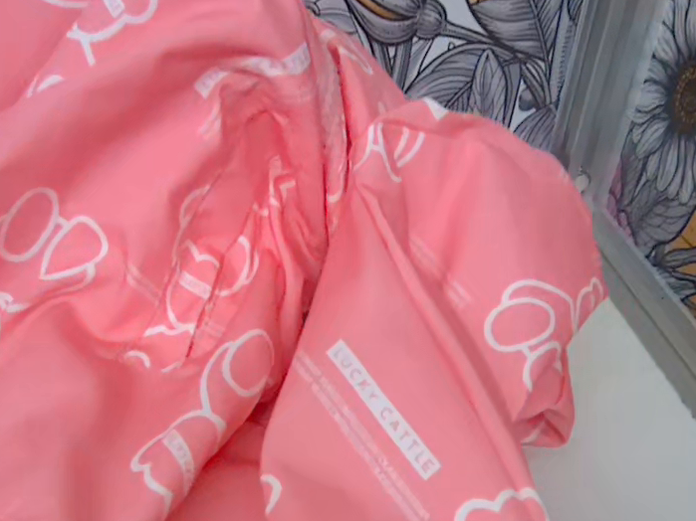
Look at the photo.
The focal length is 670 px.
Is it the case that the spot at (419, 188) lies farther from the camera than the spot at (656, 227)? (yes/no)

No

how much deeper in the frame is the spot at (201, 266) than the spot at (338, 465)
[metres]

0.054 m

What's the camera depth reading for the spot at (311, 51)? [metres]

0.219 m

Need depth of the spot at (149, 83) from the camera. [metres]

0.205 m

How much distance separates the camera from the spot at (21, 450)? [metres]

0.177 m

